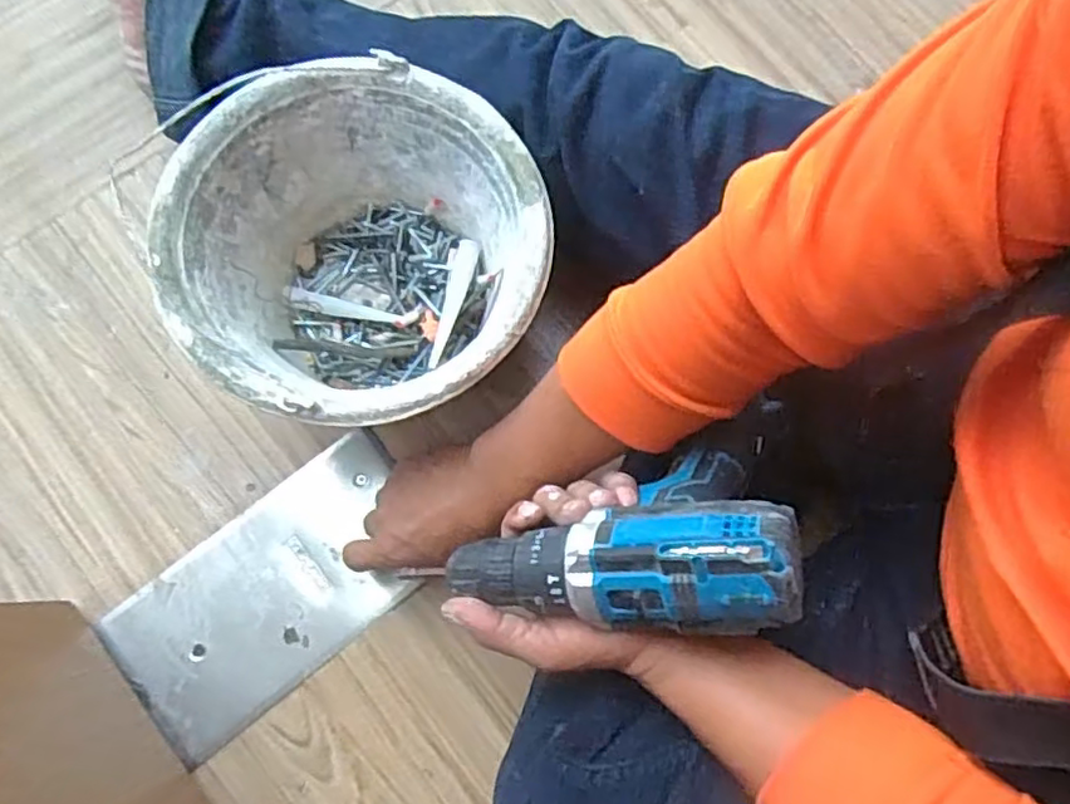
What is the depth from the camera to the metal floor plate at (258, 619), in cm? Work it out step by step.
Edges: (121, 669), (391, 463)
True size across the view ~ 25.4 cm
Size in the image = sqrt((391 - 121)**2 + (669 - 463)**2) = 340 px
Focal length ~ 760 px
Distance = focal length * true size / size in the image = 760 * 25.4 / 340 = 56.8 cm
